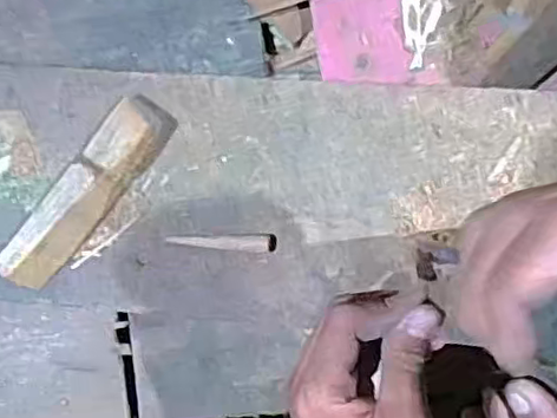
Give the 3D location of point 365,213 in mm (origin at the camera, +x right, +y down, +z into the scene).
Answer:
(49, 3, 418)

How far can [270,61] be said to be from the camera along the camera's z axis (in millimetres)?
539

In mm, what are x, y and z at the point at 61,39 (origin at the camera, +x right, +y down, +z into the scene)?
(-156, -122, 521)

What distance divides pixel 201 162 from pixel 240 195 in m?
0.030

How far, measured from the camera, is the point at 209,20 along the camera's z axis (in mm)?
525

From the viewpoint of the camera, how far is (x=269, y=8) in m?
0.523

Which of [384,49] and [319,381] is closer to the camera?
[319,381]

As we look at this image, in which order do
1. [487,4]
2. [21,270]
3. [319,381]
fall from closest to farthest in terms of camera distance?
[319,381] → [21,270] → [487,4]

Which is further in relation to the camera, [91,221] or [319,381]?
[91,221]

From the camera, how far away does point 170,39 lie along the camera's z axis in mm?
522

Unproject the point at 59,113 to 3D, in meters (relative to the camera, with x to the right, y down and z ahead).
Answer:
(-0.131, -0.057, 0.428)

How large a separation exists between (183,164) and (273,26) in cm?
15.6

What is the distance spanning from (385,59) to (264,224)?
16.1 centimetres

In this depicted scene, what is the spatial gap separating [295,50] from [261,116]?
0.128 metres

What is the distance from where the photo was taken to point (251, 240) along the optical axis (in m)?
0.416

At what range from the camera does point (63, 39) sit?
521 mm

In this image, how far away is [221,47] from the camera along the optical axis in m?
0.528

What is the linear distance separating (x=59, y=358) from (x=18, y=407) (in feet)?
0.150

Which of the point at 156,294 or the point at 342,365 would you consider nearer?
the point at 342,365

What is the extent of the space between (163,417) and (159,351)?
0.048 m

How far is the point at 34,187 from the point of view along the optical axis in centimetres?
43.1

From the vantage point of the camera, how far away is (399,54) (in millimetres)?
506

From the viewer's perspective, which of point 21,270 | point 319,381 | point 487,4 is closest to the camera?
point 319,381
